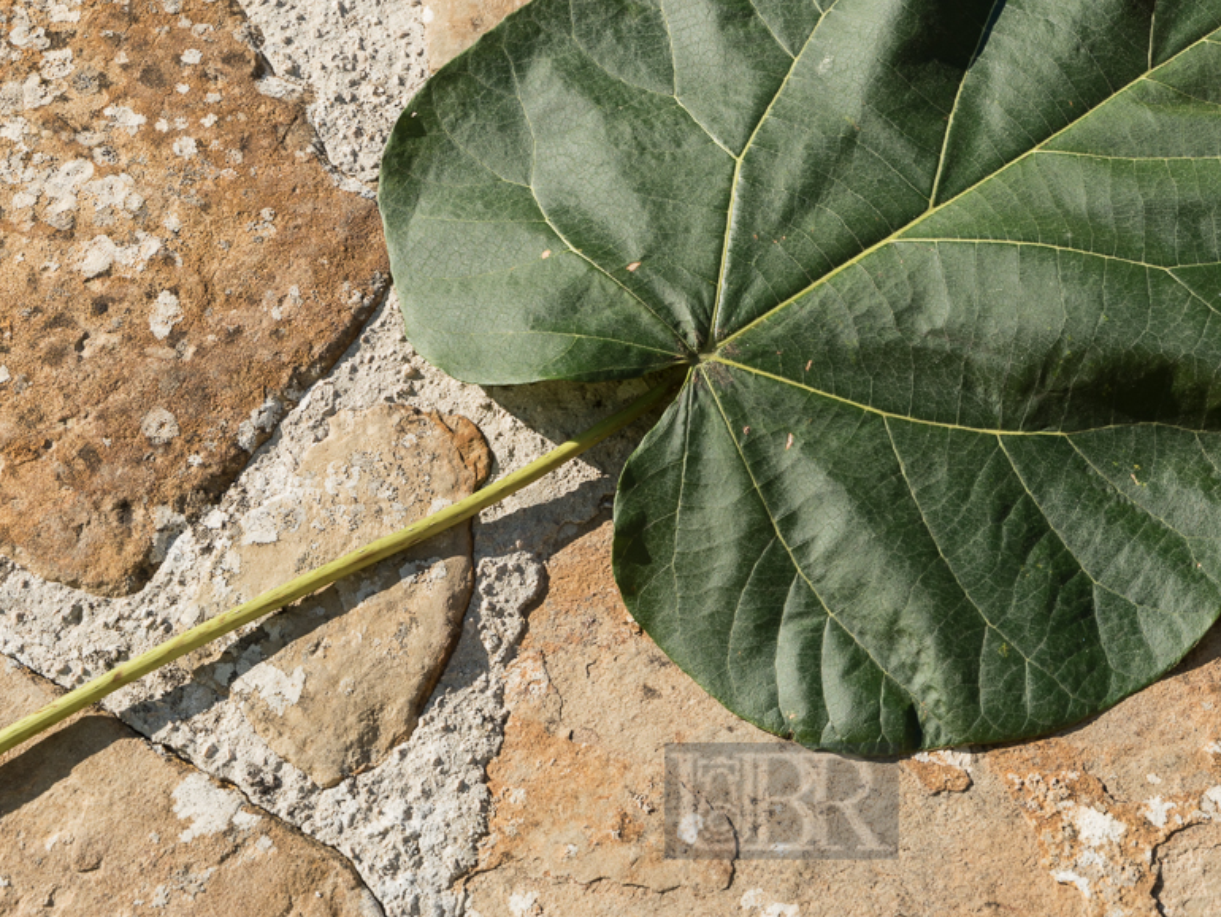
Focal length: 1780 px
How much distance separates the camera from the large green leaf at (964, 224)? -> Approximately 0.52 metres
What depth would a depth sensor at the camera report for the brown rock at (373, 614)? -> Approximately 0.52 metres
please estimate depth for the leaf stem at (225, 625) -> Approximately 0.50 metres
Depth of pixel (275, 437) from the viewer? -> Approximately 0.54 metres
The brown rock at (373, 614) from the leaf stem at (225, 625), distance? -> Approximately 0.04 metres
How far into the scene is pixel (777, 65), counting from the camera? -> Approximately 0.53 metres
